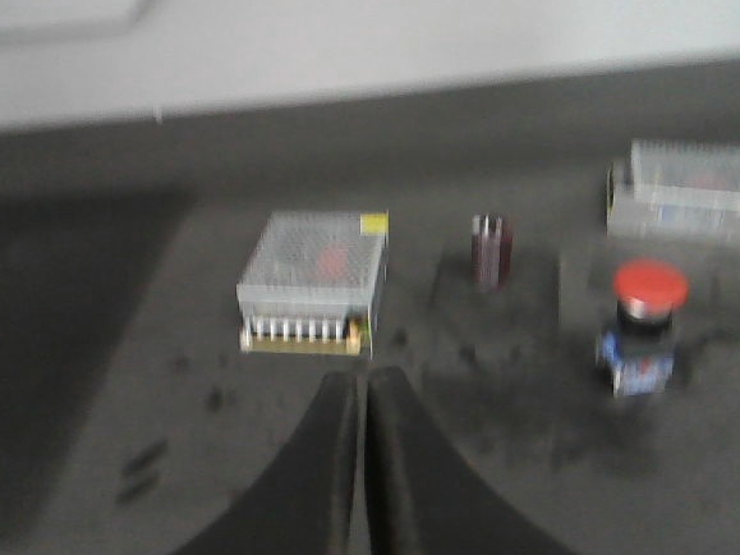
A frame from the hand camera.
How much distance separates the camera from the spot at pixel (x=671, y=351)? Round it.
Maybe 0.39m.
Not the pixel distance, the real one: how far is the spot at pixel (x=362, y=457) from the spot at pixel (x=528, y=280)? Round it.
It's about 0.21m.
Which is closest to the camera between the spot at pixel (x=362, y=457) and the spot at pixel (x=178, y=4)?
I'd say the spot at pixel (x=362, y=457).
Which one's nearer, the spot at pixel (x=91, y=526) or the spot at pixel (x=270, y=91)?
the spot at pixel (x=91, y=526)
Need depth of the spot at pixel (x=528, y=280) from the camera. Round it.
The camera is 0.50m from the spot at pixel (x=528, y=280).
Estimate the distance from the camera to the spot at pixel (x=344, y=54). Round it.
I'd say 0.85m.
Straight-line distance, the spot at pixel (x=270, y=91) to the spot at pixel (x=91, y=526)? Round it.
Around 0.65m, point to point.
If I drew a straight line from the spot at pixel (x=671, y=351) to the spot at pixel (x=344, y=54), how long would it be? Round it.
0.62m or so.
